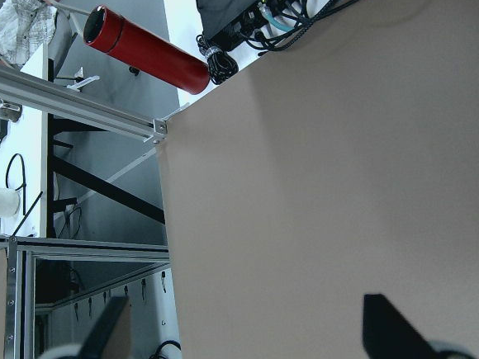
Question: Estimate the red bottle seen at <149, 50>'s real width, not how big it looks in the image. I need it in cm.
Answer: The red bottle seen at <149, 50>: about 6 centimetres.

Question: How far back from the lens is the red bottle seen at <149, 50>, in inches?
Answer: Roughly 24 inches.

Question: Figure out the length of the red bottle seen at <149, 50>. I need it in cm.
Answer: Looks like 23 centimetres.

